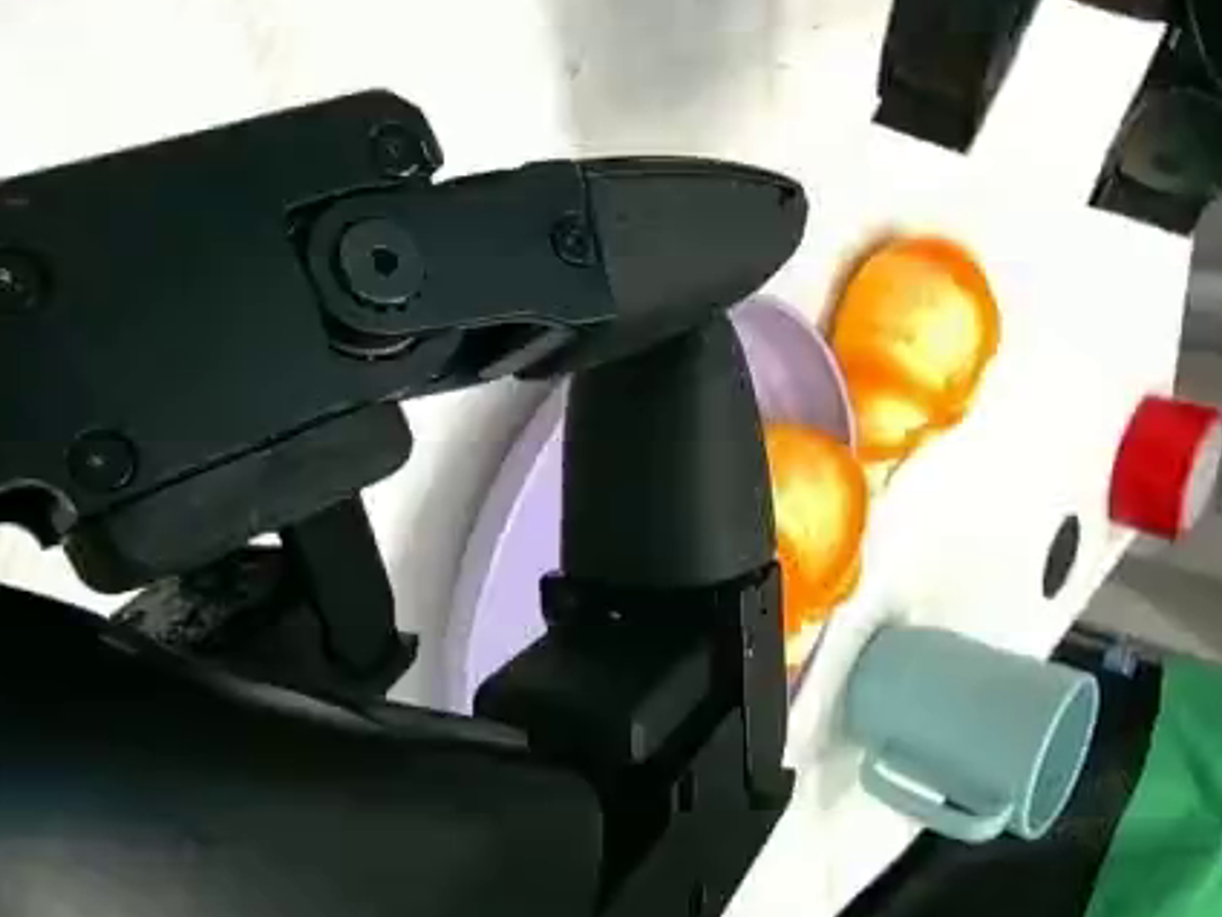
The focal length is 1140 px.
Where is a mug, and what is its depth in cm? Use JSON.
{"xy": [966, 731], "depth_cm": 49.2}
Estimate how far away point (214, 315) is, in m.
0.074
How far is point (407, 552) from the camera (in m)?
0.293
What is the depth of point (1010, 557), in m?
0.651
